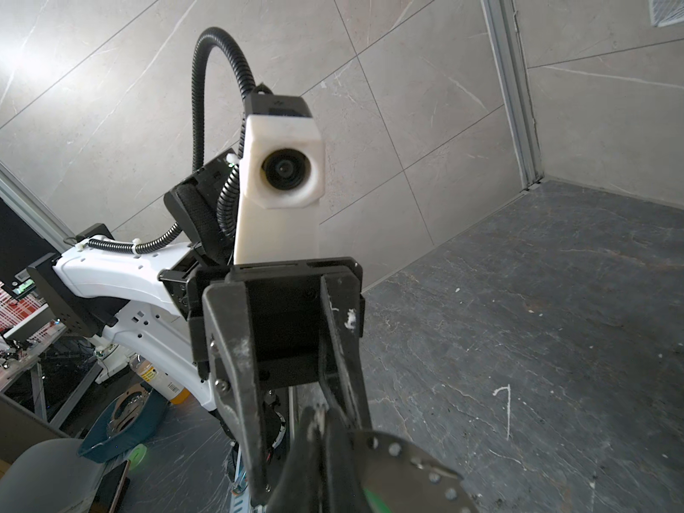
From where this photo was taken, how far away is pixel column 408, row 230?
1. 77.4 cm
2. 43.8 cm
1.
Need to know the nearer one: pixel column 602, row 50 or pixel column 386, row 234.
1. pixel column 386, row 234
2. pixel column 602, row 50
2.
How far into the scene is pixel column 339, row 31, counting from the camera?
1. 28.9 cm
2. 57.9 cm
2.
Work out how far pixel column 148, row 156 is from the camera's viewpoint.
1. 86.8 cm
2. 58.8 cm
2.
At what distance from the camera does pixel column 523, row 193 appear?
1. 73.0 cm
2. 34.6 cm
1.
